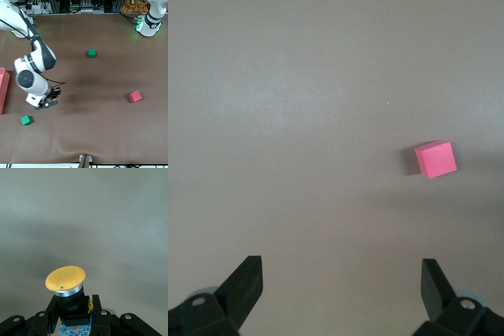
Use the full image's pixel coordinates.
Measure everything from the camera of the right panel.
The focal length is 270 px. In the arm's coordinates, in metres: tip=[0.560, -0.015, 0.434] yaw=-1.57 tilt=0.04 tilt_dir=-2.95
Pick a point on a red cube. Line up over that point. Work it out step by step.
Red cube: at (436, 158)
Going straight down, the gripper lands at: (353, 174)
Error right in the image ≈ 0.166 m
Error up in the image ≈ 0.038 m
Image right, in the arm's axes = (cos(yaw), sin(yaw)) = (cos(-1.57), sin(-1.57)) = (0.001, -1.000)
Image up, in the arm's axes = (-sin(yaw), cos(yaw)) = (1.000, 0.001)
Move = error right * image right + error up * image up = 0.166 * (0.001, -1.000) + 0.038 * (1.000, 0.001) = (0.038, -0.166) m
Goal = tip + move = (0.560, -0.015) + (0.038, -0.166) = (0.598, -0.181) m
Length of the move = sqrt(0.038^2 + (-0.166)^2) = 0.170 m
Lined up before the move (within 0.02 m)? 0.170 >= 0.02, so no
